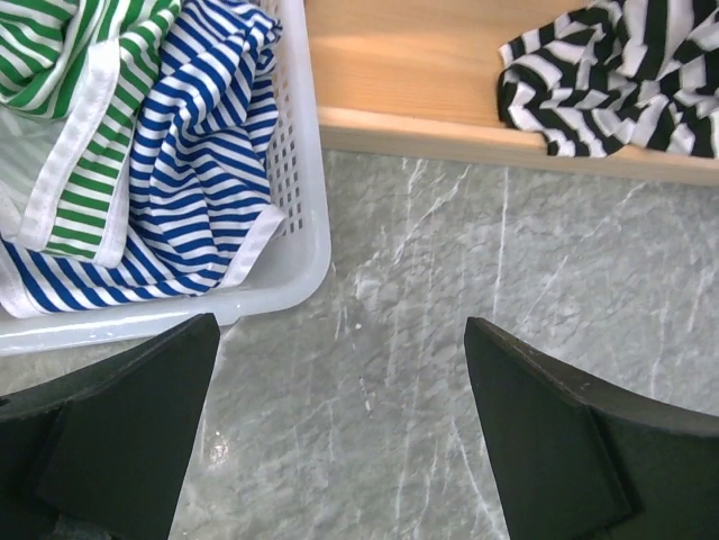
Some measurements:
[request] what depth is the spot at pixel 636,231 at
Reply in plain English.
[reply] Looks like 503 millimetres.
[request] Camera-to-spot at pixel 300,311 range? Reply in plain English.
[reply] Maybe 373 millimetres.
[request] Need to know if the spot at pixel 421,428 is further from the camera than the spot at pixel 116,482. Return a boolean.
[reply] true
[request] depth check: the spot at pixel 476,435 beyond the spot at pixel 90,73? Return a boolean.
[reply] true
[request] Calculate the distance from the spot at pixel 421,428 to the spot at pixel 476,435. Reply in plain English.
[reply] Roughly 59 millimetres.
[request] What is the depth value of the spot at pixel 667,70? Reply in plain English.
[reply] Approximately 394 millimetres.
